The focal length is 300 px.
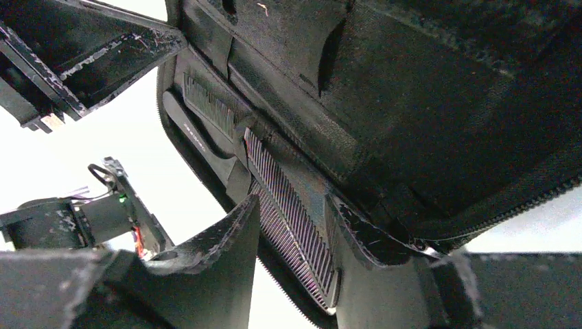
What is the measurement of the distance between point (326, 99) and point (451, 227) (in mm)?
70

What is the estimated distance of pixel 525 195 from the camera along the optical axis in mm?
84

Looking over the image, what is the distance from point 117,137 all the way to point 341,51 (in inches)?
15.62

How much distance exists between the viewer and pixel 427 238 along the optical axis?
107 millimetres

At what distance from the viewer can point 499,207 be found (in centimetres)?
8.9

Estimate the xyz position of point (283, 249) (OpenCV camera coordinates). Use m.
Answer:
(-0.006, 0.047, 0.167)

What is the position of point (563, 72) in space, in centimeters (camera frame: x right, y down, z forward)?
(6.6, -2.3, 7.2)

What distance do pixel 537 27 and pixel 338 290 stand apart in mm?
95

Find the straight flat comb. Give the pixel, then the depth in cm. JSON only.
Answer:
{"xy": [292, 216], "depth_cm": 15.0}

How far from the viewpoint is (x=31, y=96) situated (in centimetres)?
15.3

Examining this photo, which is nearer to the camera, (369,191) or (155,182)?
(369,191)

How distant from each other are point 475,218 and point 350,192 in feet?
0.173

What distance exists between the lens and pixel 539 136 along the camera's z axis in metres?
0.080

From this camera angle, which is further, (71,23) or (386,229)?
(71,23)

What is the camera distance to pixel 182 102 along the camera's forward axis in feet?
0.708

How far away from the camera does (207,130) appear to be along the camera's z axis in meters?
0.203

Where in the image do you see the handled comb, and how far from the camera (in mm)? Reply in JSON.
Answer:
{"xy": [180, 114], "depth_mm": 216}

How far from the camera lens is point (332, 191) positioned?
0.140 m

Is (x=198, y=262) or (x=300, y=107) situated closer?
(x=198, y=262)
